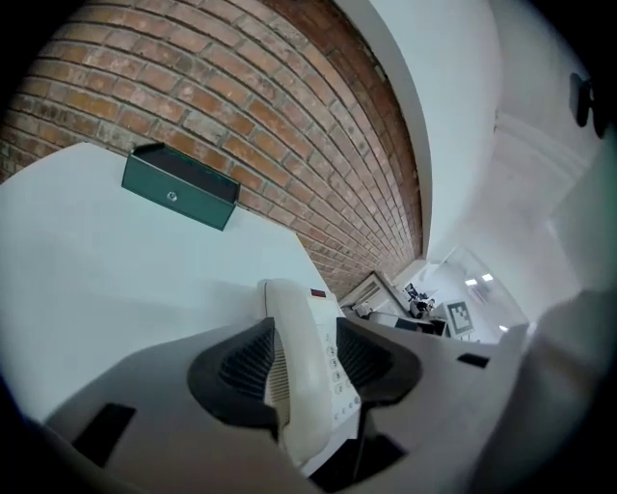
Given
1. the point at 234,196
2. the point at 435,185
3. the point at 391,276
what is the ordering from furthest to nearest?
the point at 391,276, the point at 435,185, the point at 234,196

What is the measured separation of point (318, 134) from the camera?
0.400 m

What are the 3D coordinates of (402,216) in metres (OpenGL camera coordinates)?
(0.727, 0.239, -0.996)

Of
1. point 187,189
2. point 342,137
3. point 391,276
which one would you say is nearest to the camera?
point 187,189

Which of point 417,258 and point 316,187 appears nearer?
point 316,187

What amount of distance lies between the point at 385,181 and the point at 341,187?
0.283m

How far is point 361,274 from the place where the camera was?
140.0 cm

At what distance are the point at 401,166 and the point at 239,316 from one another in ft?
3.016

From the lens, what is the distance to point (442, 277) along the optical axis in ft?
12.495

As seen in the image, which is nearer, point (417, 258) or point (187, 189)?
point (187, 189)

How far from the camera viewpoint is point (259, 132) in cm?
33.3

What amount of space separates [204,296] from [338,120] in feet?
1.938

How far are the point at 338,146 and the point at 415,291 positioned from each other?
3733 millimetres

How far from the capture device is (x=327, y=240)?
784mm

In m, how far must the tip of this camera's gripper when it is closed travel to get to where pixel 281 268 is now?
0.273

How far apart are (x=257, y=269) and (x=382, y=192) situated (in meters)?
0.742

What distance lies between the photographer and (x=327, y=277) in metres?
1.086

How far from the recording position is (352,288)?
5.205 feet

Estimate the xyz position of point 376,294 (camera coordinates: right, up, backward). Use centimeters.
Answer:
(76.8, -53.0, -150.8)

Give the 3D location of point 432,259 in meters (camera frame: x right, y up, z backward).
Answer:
(2.265, -0.209, -2.184)

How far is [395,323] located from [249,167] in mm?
506

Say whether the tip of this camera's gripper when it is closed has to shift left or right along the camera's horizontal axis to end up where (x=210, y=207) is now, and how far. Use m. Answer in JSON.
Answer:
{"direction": "left", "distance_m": 0.204}

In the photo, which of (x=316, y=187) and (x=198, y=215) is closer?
(x=198, y=215)

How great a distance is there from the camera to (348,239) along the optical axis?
87.3 cm

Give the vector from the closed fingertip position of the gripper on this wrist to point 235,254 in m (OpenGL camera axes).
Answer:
(-0.160, 0.039, -0.178)

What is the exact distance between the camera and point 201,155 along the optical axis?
0.302 meters

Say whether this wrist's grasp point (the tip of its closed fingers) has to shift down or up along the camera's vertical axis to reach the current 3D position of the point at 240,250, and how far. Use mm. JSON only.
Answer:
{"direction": "up", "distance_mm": 47}
